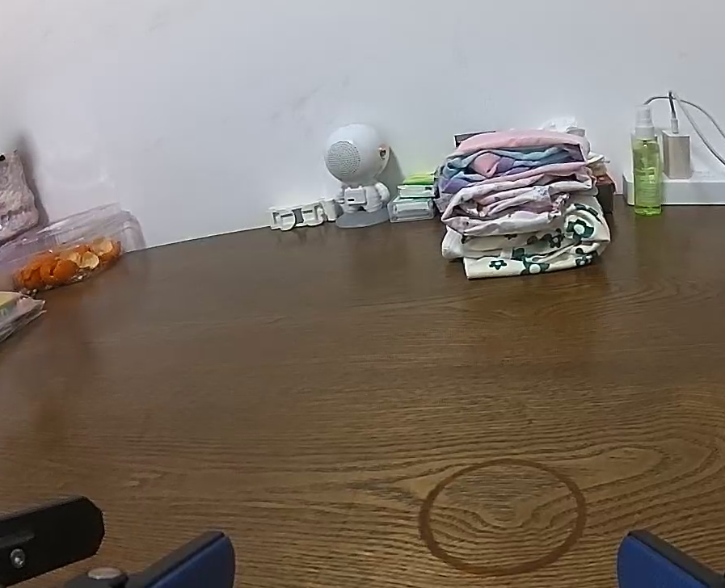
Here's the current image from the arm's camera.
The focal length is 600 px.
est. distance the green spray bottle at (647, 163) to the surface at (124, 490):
61.5 cm
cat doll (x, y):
Not in the image
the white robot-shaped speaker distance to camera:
77.7 cm
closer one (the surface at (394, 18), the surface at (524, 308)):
The surface at (524, 308)
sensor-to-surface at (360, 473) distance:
31.4 cm
